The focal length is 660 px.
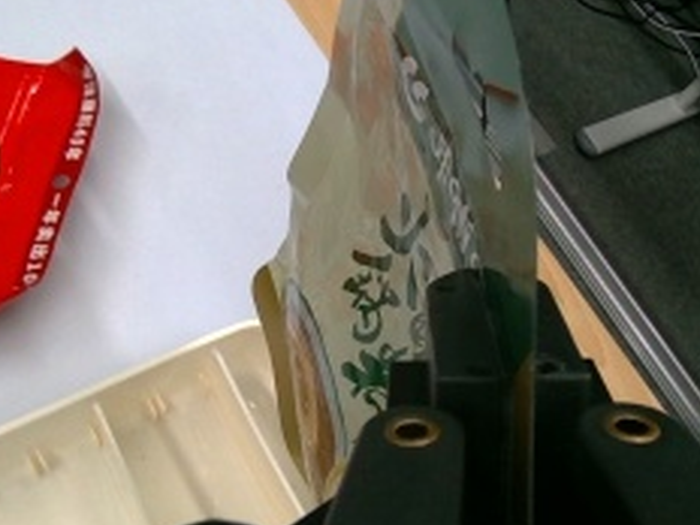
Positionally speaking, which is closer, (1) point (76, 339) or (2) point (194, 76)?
(1) point (76, 339)

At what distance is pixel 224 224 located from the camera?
0.37 m

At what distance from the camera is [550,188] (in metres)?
1.37

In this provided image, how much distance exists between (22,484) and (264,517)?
101 mm

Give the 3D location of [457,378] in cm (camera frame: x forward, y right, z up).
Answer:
(7.5, 1.3, -1.4)

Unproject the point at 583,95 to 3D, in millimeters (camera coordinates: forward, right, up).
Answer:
(1531, 564, 404)

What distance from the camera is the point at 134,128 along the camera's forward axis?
38.0 cm

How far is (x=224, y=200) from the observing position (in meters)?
0.38

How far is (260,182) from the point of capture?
1.276ft

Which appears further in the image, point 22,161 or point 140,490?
point 22,161

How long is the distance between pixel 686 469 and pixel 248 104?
0.38m

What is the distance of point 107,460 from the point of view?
11.75 inches

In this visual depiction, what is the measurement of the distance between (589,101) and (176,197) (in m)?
1.38

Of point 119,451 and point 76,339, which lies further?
point 76,339

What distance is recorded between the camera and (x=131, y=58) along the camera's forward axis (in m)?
0.40

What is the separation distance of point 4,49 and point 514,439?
390mm

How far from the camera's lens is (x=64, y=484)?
0.29 metres
